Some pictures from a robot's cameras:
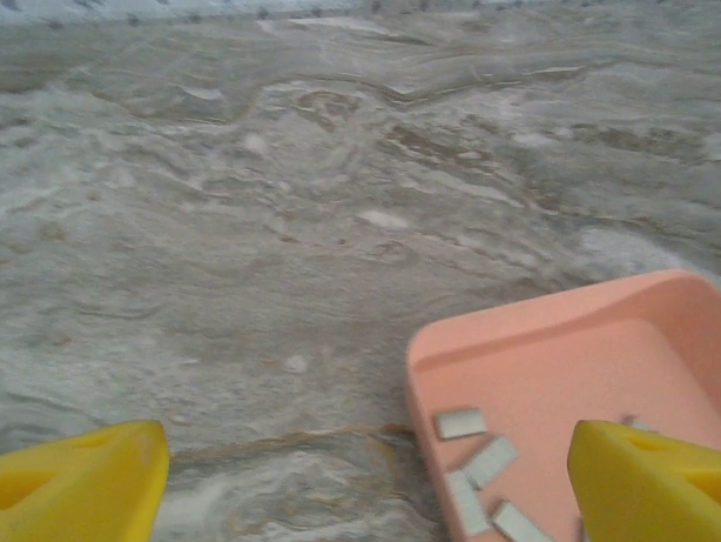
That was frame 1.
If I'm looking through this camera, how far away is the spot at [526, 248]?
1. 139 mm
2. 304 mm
2
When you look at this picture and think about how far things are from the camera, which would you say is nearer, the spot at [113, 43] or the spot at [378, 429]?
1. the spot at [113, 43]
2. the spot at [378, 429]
2
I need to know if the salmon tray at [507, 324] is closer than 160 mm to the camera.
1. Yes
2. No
2
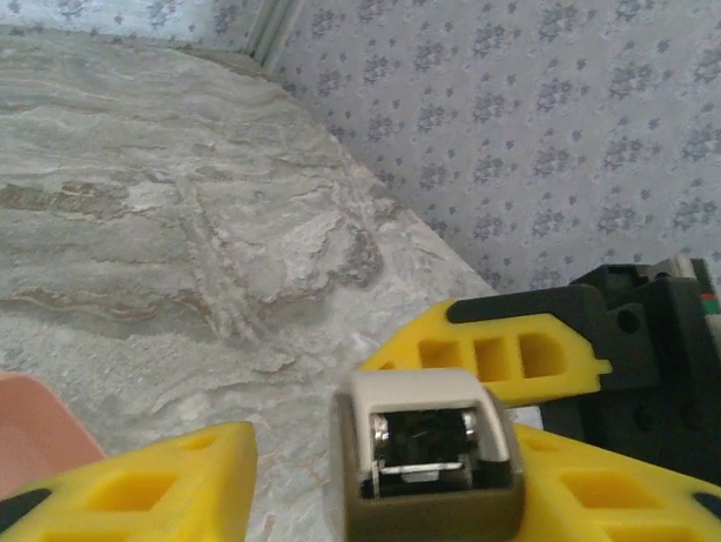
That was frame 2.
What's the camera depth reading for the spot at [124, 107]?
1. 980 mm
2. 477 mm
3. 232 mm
2
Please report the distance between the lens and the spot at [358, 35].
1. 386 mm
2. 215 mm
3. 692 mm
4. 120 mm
3
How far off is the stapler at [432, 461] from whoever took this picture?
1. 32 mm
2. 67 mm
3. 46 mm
2
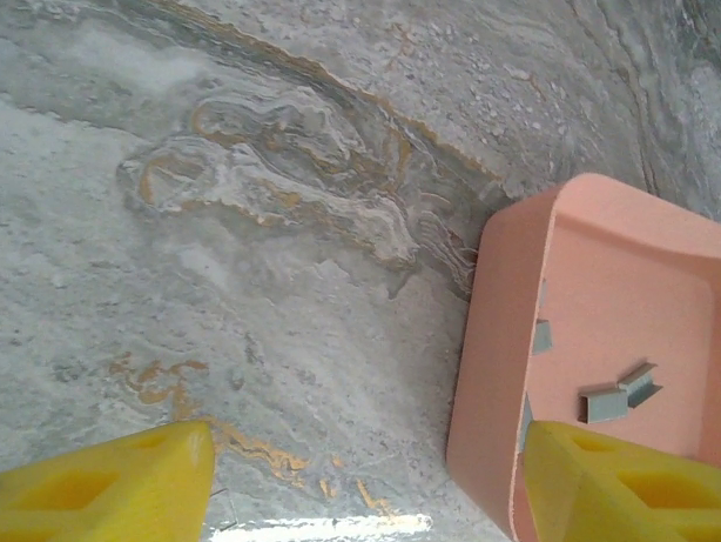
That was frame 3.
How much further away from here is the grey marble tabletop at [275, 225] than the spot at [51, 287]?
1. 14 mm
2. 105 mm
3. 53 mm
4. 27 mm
4
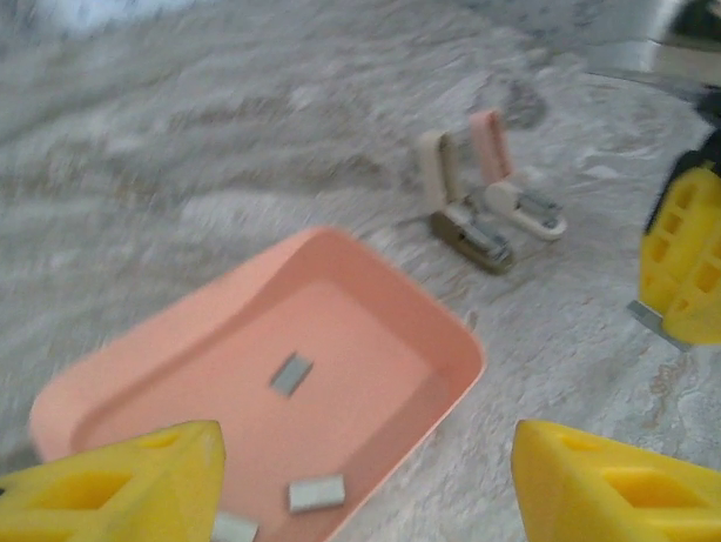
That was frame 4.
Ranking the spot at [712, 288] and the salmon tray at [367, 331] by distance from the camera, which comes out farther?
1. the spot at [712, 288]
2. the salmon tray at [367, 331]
2
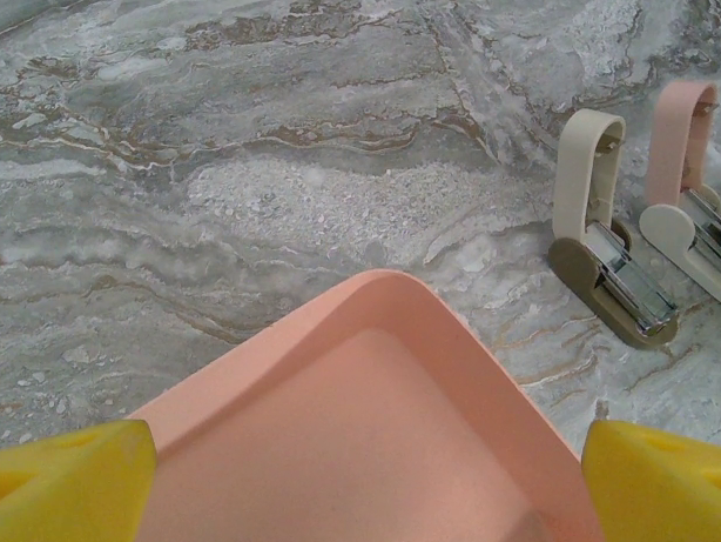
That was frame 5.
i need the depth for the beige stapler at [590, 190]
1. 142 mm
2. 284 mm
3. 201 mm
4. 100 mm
3
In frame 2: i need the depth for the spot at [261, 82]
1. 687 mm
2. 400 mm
1
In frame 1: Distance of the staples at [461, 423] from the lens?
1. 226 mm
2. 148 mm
1
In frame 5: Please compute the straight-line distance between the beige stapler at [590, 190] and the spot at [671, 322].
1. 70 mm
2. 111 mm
1
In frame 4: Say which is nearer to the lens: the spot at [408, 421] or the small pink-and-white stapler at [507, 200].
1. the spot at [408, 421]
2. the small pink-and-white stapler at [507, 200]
1
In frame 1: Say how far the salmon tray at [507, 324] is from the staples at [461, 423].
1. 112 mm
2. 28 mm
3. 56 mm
3
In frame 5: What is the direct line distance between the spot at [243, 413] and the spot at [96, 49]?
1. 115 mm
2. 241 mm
2
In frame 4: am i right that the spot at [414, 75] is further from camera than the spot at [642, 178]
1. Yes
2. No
1
